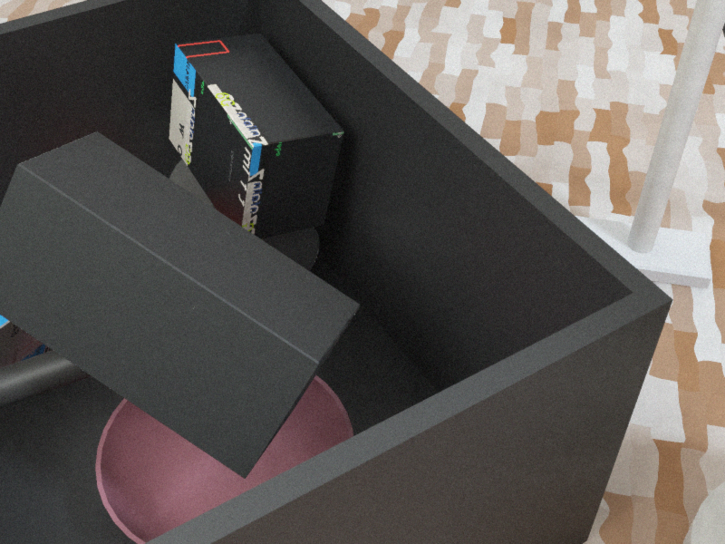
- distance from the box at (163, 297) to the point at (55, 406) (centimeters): 24
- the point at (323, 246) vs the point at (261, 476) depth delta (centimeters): 14
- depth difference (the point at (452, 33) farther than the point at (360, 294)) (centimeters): 29
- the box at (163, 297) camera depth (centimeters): 47
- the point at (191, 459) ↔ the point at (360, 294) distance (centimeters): 19
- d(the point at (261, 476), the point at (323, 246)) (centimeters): 21
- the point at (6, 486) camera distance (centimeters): 62
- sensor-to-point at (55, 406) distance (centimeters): 67
